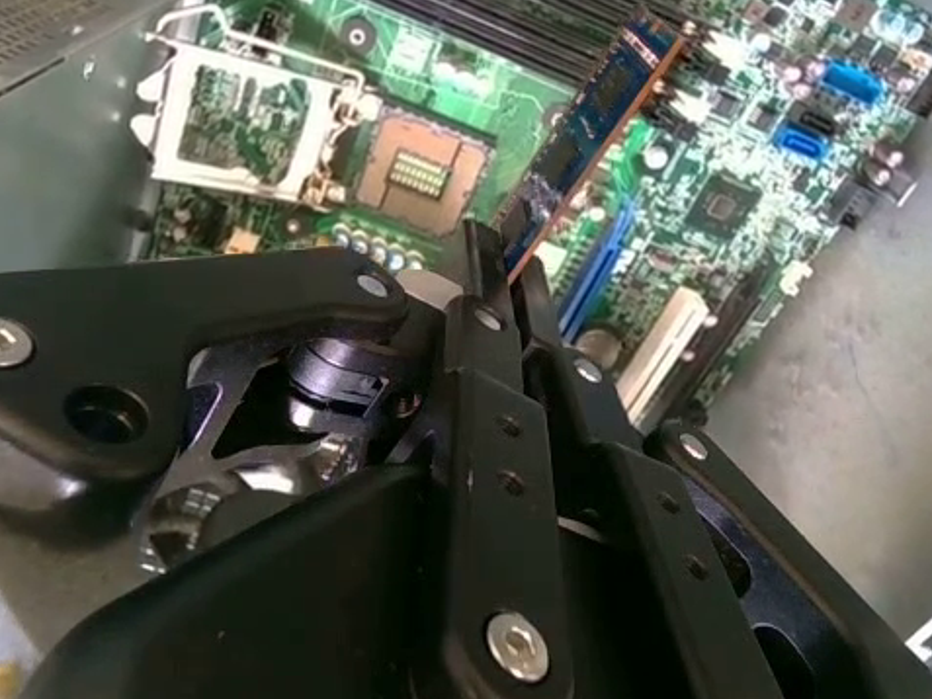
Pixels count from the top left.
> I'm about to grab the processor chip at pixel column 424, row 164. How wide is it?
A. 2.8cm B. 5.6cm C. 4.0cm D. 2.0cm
C
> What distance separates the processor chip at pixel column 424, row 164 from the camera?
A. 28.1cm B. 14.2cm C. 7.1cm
A
